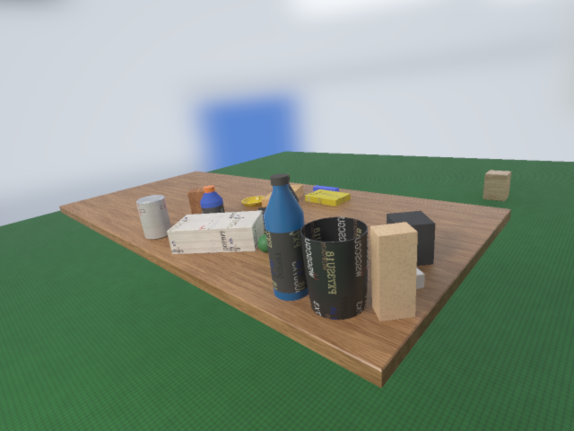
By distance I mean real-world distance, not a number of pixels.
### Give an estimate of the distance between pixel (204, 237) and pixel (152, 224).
20.6 cm.

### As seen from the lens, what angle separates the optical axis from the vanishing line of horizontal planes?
19°.

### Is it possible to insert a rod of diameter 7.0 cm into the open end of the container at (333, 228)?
Yes.

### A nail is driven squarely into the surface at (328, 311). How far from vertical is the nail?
86°.

